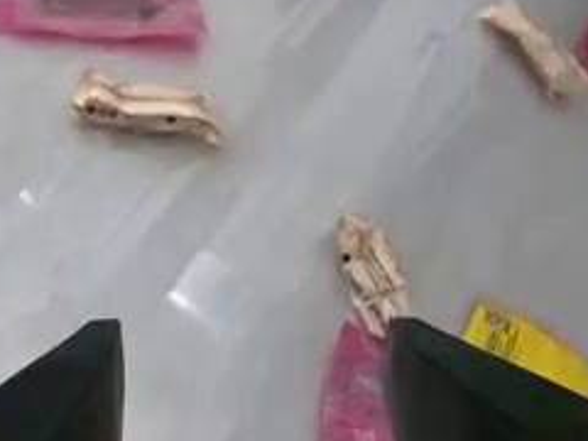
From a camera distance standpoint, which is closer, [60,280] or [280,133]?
[60,280]

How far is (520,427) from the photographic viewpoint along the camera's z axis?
0.08 metres

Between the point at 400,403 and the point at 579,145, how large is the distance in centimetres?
42.2

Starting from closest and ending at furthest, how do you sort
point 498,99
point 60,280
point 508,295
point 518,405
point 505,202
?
point 518,405, point 60,280, point 508,295, point 505,202, point 498,99

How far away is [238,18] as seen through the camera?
45.2 cm

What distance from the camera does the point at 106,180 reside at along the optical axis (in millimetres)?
360

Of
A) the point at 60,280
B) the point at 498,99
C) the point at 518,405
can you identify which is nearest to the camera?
the point at 518,405

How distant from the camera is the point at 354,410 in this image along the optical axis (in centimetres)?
33.6

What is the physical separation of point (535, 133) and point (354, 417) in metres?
0.23

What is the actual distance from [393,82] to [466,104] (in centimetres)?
4.6

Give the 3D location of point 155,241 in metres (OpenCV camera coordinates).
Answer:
(-0.063, 0.009, 0.352)

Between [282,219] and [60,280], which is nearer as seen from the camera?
[60,280]

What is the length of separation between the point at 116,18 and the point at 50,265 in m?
0.15

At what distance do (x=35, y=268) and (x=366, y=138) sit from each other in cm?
19.4

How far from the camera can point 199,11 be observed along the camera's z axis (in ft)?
1.45

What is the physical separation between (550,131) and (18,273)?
12.66 inches

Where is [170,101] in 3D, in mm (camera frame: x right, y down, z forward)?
(-60, -57, 379)

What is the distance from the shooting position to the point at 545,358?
15.17 inches

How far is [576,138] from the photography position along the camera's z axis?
1.618ft

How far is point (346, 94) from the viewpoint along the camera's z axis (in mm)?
447

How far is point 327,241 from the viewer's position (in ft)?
1.27

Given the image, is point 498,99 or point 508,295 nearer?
point 508,295

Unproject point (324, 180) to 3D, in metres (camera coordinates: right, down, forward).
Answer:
(0.014, -0.020, 0.407)
